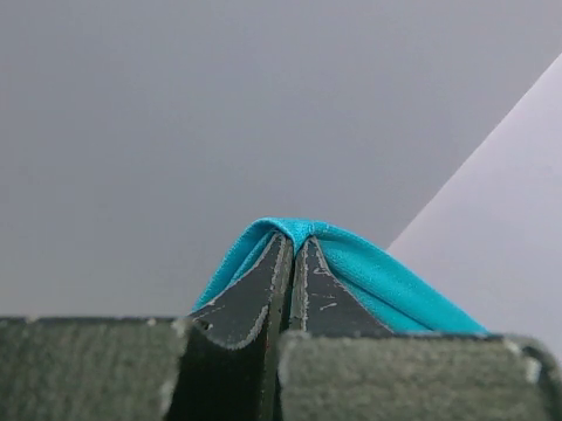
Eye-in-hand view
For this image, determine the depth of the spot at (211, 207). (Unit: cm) about 71.5 centimeters
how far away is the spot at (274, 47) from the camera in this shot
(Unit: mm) about 559 millimeters
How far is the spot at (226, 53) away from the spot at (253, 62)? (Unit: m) about 0.039 meters
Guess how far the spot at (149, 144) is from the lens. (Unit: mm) about 587 millimeters
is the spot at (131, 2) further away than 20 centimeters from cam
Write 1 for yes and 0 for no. 1
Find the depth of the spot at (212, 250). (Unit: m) about 0.790 meters
